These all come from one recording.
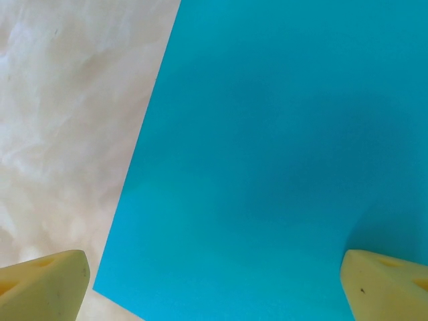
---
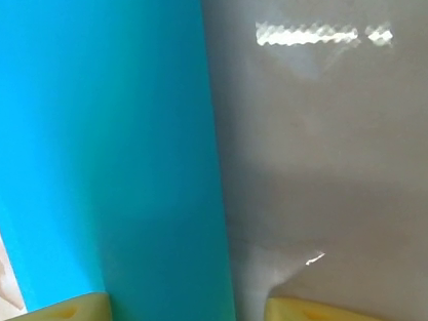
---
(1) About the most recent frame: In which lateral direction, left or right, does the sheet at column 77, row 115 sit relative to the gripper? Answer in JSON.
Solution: {"estimate": "left"}
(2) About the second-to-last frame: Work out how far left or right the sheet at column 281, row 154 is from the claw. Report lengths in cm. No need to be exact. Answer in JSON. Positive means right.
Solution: {"right_cm": 2}
